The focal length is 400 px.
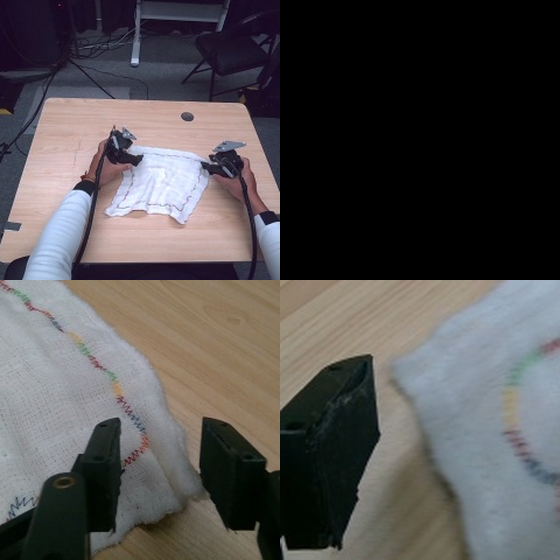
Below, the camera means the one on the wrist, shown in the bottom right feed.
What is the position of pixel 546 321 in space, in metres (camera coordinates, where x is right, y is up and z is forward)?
(0.042, 0.033, 0.129)

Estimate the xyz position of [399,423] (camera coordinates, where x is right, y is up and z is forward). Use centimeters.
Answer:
(-0.6, -0.1, 12.3)

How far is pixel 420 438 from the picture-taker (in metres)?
0.12

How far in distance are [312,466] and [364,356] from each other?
35 millimetres

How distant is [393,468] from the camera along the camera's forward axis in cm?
11.8

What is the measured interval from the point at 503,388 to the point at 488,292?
38mm

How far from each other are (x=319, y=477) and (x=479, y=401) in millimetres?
62

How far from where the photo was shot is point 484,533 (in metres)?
0.11

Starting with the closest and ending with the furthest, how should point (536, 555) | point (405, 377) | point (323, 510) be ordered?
point (323, 510)
point (536, 555)
point (405, 377)

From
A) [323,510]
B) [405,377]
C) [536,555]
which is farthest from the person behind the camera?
[405,377]

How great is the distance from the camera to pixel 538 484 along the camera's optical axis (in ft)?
0.36

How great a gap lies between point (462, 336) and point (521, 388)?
2.7 centimetres

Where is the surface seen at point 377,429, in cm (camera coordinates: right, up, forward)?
(-1.0, -0.2, 10.3)

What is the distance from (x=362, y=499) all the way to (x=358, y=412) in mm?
34

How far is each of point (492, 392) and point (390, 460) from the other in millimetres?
37

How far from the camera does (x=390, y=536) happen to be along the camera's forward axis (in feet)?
0.36

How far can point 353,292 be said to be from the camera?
14.3cm

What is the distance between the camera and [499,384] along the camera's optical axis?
4.85 inches

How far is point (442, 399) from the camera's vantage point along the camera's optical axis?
0.12 m

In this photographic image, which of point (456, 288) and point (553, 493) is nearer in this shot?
point (553, 493)

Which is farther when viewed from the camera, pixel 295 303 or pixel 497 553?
pixel 295 303

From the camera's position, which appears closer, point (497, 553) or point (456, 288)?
point (497, 553)

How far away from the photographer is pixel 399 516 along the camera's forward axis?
11.3 cm
